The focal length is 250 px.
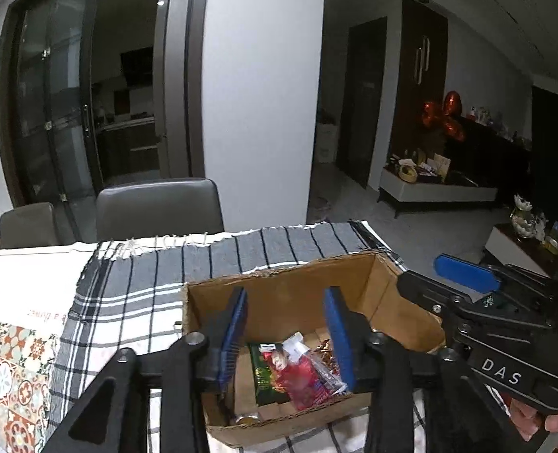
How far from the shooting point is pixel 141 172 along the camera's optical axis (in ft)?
9.491

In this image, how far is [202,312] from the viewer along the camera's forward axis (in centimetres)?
25.0

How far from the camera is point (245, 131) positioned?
3.926 ft

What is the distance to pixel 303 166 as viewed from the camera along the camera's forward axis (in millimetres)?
1373

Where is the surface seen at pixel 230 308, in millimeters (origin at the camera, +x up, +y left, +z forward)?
(-35, 21, 101)

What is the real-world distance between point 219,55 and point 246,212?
911 mm

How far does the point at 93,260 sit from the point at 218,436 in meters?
0.533

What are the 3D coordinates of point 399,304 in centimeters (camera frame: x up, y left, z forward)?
(-9.3, -14.4, 25.8)

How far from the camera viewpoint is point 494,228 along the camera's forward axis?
1364mm

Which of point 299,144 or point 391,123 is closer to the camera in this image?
point 299,144

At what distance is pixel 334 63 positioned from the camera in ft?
9.350

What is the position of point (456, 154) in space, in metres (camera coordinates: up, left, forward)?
(0.845, -2.034, 2.193)

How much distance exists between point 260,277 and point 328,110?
357.3cm

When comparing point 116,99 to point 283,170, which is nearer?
point 283,170

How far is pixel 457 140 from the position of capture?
1.947m

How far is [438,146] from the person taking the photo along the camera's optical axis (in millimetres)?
2160

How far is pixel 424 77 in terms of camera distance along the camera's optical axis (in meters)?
1.807

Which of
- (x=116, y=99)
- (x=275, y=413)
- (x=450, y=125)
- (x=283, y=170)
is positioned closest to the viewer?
(x=275, y=413)

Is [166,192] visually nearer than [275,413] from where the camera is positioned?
No

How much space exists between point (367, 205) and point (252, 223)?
1.415 m

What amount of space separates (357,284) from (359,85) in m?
3.073

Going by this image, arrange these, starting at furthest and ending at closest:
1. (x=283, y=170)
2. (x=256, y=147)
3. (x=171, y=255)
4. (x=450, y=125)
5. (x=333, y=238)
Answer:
(x=450, y=125)
(x=283, y=170)
(x=256, y=147)
(x=333, y=238)
(x=171, y=255)

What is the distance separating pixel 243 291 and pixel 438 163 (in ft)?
8.960
